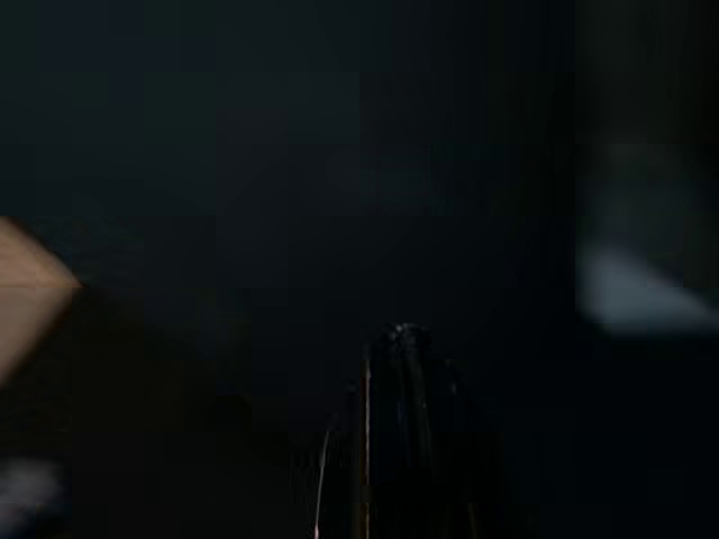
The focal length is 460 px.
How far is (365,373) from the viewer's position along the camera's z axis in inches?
2.94

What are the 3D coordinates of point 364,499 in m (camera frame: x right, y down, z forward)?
(0.001, 0.038, 0.070)

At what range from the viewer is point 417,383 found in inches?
2.85

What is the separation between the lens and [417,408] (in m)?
0.074

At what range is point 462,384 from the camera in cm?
7.0

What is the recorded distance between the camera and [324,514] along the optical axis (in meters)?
0.064

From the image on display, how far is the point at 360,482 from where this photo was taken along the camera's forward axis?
0.237 ft

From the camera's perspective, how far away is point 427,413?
8.0cm

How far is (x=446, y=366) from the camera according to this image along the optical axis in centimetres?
7.2

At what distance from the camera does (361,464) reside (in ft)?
0.244
